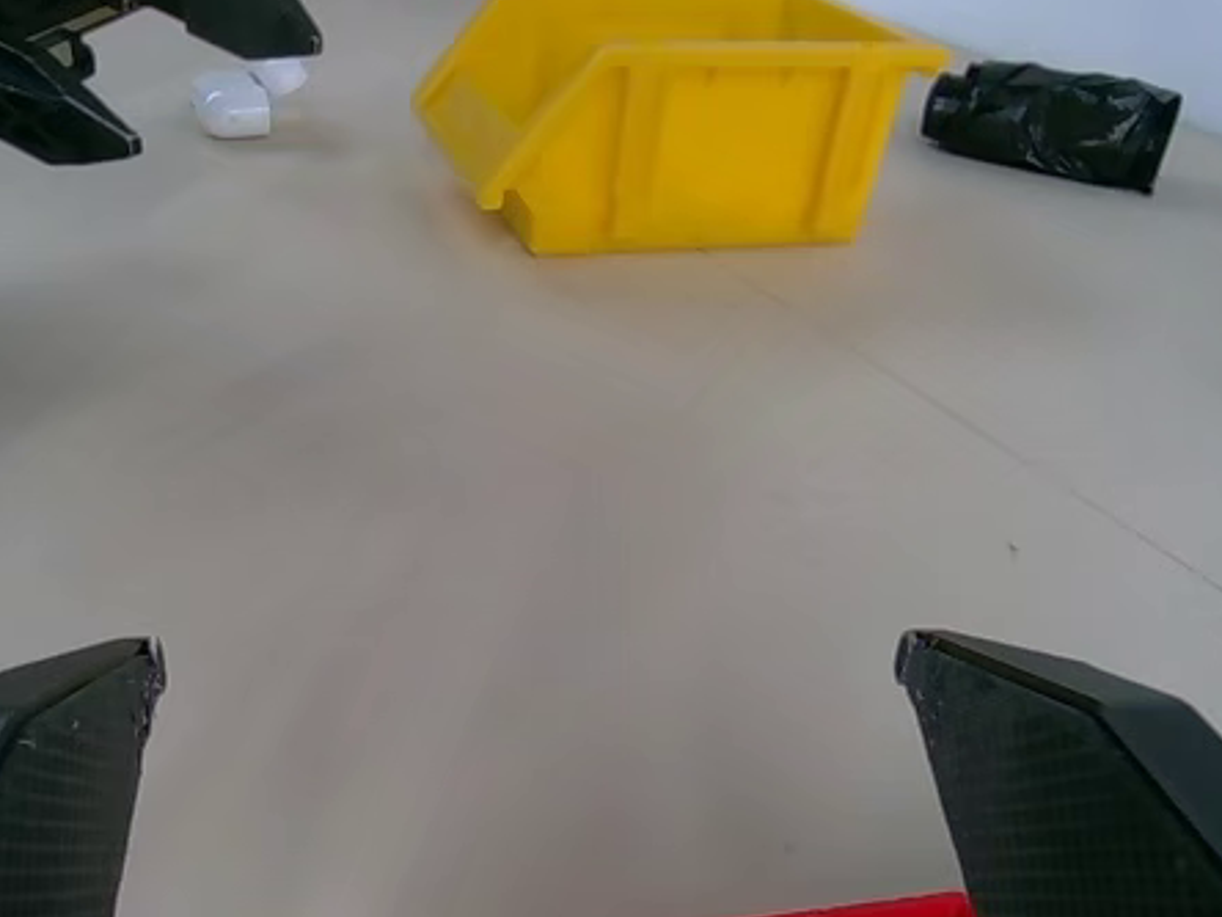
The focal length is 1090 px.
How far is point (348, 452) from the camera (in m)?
0.309
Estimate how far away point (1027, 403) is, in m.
0.359
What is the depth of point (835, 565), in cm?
28.1
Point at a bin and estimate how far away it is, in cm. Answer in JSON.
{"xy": [617, 114], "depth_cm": 39.2}
